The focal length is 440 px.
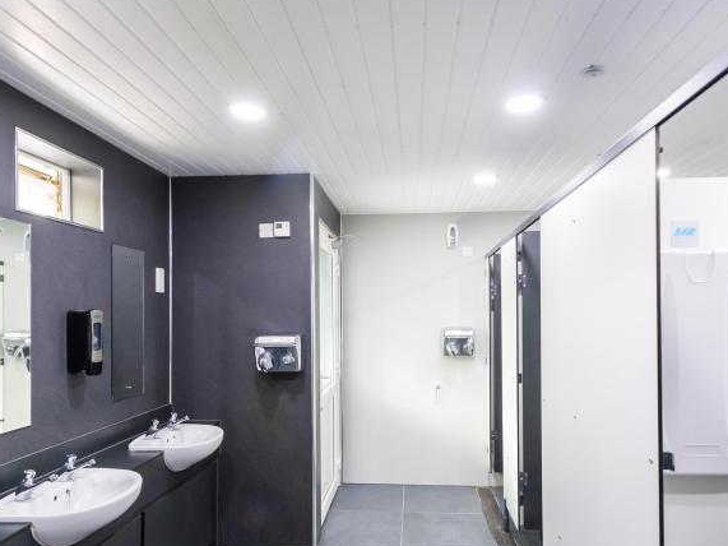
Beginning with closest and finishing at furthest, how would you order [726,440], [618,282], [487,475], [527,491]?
[618,282] → [726,440] → [527,491] → [487,475]

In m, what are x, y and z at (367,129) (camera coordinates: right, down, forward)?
(0.03, -0.78, 2.51)

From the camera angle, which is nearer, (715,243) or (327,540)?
(715,243)

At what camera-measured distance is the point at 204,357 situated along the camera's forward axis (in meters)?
3.27

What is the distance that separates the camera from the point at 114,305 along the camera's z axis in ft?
8.90

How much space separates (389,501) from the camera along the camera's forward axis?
3919 mm

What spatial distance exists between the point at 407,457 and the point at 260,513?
5.63ft

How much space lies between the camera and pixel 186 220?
11.1 feet

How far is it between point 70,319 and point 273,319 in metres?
1.24

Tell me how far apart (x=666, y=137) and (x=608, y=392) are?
1.71m

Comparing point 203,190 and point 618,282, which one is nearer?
point 618,282

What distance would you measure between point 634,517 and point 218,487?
2.80 m

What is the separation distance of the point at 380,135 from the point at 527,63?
977 mm

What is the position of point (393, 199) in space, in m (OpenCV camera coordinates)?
(0.28, -0.64, 4.04)

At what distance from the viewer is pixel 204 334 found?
129 inches

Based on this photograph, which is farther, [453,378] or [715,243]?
[453,378]

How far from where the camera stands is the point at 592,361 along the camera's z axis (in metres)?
1.66

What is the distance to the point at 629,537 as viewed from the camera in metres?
1.32

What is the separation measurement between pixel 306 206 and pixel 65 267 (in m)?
1.51

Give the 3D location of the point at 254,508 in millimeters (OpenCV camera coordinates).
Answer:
(-787, 1728, 3139)

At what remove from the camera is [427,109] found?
2234 millimetres

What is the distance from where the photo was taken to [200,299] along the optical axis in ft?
10.9

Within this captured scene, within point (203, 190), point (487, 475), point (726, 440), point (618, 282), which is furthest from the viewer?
point (487, 475)
